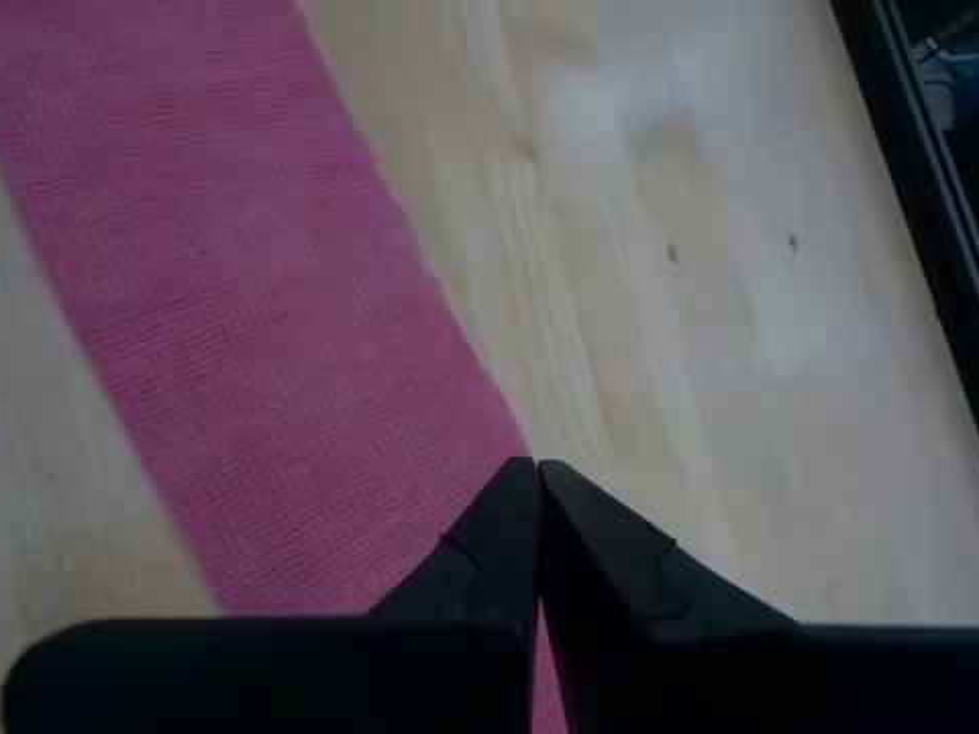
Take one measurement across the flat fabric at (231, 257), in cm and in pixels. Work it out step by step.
Actual span: about 10.2 cm
Edges: (78, 338), (380, 180)
Span in the image = sqrt((380 - 78)^2 + (338 - 180)^2) = 341 px
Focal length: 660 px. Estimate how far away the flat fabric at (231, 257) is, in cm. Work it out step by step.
Distance = focal length * actual span / span in the image = 660 * 10.2 / 341 = 19.7 cm
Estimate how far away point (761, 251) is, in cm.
28.7
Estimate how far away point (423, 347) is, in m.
0.211
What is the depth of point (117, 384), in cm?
17.3
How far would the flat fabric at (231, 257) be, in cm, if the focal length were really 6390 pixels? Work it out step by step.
Distance = focal length * actual span / span in the image = 6390 * 10.2 / 341 = 191.1 cm
